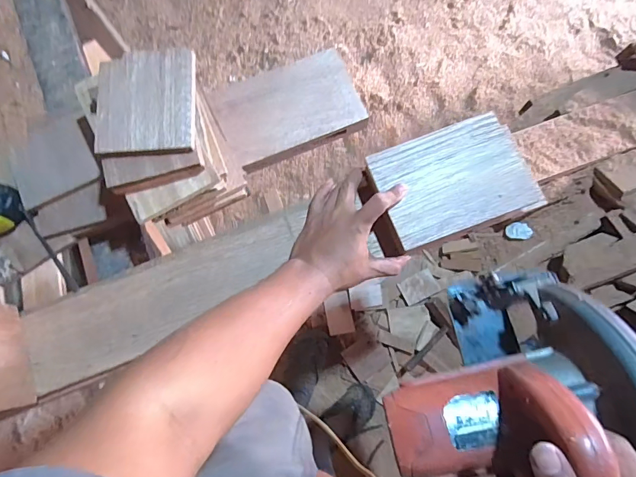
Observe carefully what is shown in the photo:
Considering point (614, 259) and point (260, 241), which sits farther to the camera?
point (614, 259)

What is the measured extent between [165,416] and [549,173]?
1.076m

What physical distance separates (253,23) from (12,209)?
3.895ft

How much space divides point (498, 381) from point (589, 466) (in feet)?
0.330

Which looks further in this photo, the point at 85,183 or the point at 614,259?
the point at 614,259

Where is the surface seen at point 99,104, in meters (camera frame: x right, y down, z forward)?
(-0.247, -0.151, 0.456)

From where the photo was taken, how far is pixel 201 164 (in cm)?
46.6

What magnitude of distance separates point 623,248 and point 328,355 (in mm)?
862

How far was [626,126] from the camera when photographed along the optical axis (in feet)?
3.466

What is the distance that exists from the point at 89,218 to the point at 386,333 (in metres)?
0.944

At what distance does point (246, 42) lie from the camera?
143.8cm

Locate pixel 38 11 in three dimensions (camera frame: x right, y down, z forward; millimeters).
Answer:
(-450, -365, 650)

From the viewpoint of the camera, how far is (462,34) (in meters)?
1.447

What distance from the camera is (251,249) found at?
21.15 inches

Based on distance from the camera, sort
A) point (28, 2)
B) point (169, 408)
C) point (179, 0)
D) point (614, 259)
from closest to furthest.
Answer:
point (169, 408), point (28, 2), point (614, 259), point (179, 0)

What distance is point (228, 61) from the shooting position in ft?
4.693

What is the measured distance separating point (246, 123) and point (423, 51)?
1.088 meters

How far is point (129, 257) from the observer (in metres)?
0.587

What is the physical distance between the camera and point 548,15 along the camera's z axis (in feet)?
4.783

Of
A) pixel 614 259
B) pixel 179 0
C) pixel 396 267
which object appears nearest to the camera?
pixel 396 267

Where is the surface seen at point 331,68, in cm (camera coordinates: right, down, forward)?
(2.0, -25.6, 60.7)

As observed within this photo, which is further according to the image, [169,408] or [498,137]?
[498,137]

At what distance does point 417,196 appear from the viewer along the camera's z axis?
1.651 feet
